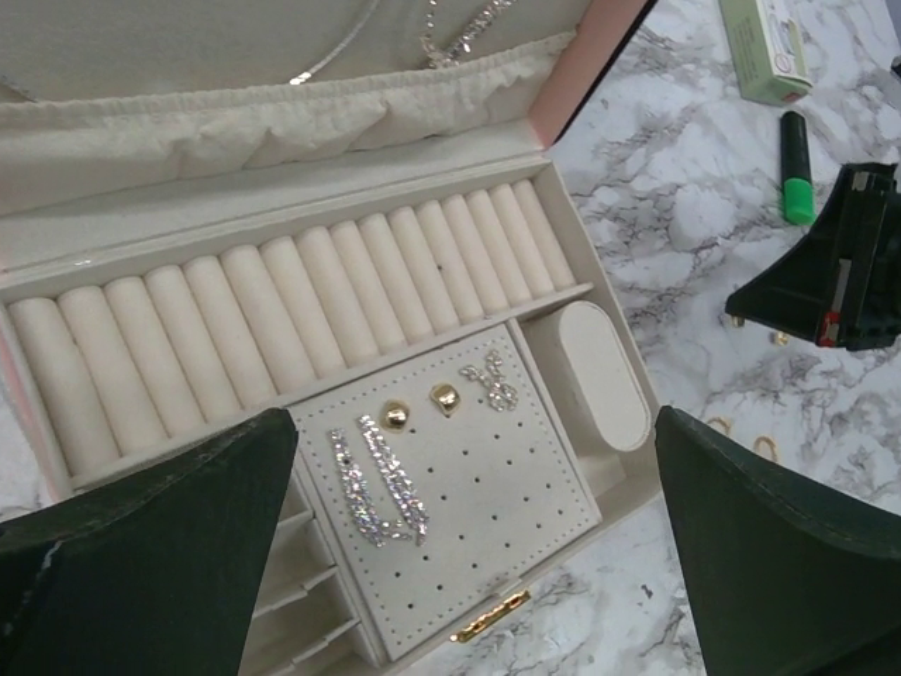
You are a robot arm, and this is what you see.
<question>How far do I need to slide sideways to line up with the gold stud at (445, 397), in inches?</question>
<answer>0.6 left</answer>
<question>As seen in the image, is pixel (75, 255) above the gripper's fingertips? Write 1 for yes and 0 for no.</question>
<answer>1</answer>
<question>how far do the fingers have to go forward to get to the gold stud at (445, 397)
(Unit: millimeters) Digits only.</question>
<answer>60</answer>
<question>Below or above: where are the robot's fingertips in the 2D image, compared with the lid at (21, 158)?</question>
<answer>below</answer>
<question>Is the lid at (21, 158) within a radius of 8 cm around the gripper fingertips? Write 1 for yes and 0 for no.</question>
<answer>0</answer>
